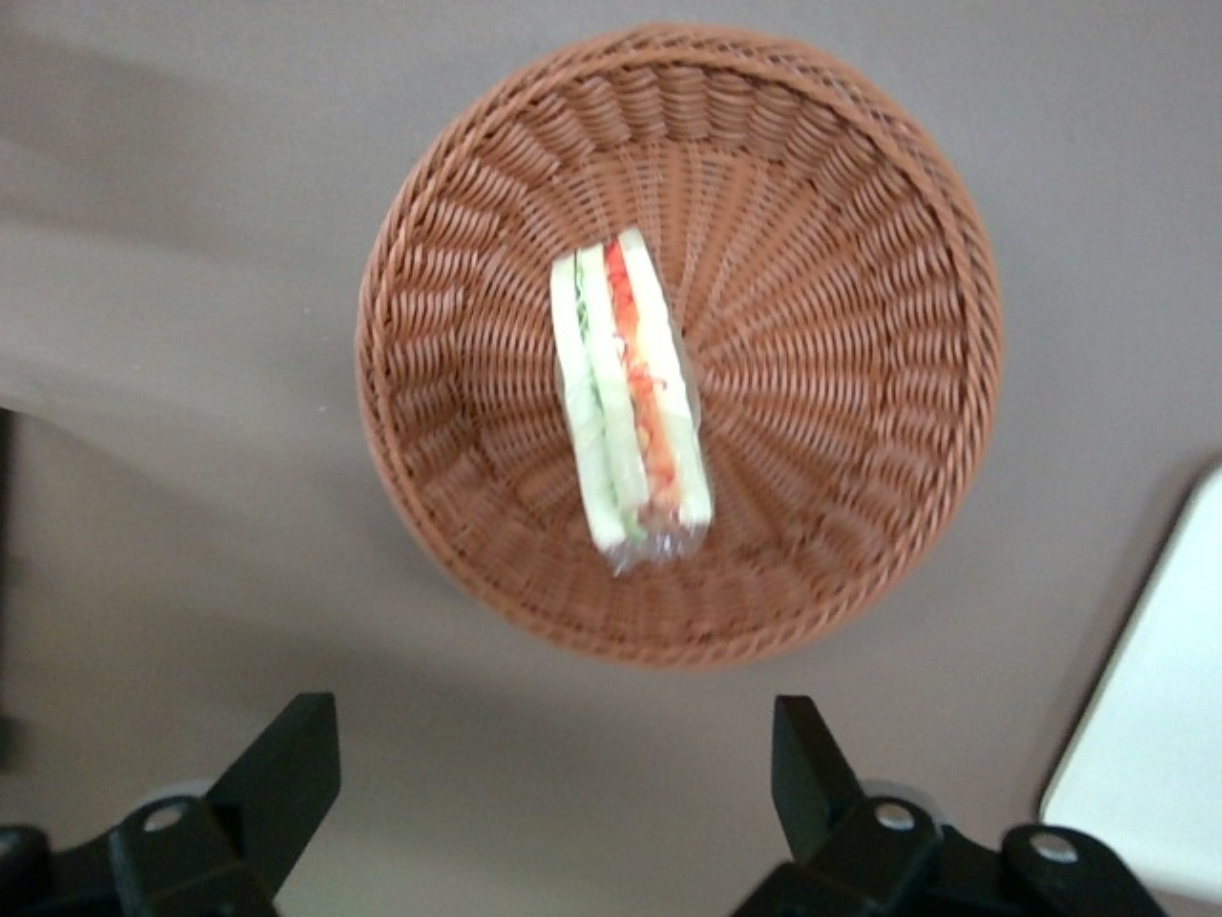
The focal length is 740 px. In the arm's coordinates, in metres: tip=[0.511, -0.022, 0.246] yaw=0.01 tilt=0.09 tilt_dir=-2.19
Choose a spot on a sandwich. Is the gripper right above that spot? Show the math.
Sandwich: pixel (631, 402)
Where the gripper would land: (598, 532)
Error right in the picture ≈ 0.012 m
Error up in the picture ≈ 0.046 m
Picture right, in the arm's axes = (cos(yaw), sin(yaw)) = (cos(0.01), sin(0.01)) = (1.000, 0.010)
Picture up, in the arm's axes = (-sin(yaw), cos(yaw)) = (-0.010, 1.000)
Move = error right · picture right + error up · picture up = 0.012 · (1.000, 0.010) + 0.046 · (-0.010, 1.000) = (0.012, 0.046) m
Goal = tip + move = (0.511, -0.022) + (0.012, 0.046) = (0.523, 0.024) m
Length of the move = √(0.012² + 0.046²) = 0.048 m
Lined up (within 0.02 m)? 0.048 ≥ 0.02, so no
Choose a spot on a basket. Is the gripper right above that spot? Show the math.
Basket: pixel (841, 232)
Where the gripper would land: (598, 532)
Error right in the picture ≈ 0.112 m
Error up in the picture ≈ 0.116 m
Picture right, in the arm's axes = (cos(yaw), sin(yaw)) = (cos(0.01), sin(0.01)) = (1.000, 0.010)
Picture up, in the arm's axes = (-sin(yaw), cos(yaw)) = (-0.010, 1.000)
Move = error right · picture right + error up · picture up = 0.112 · (1.000, 0.010) + 0.116 · (-0.010, 1.000) = (0.111, 0.117) m
Goal = tip + move = (0.511, -0.022) + (0.111, 0.117) = (0.622, 0.095) m
Length of the move = √(0.111² + 0.117²) = 0.161 m
Lined up (within 0.02 m)? 0.161 ≥ 0.02, so no
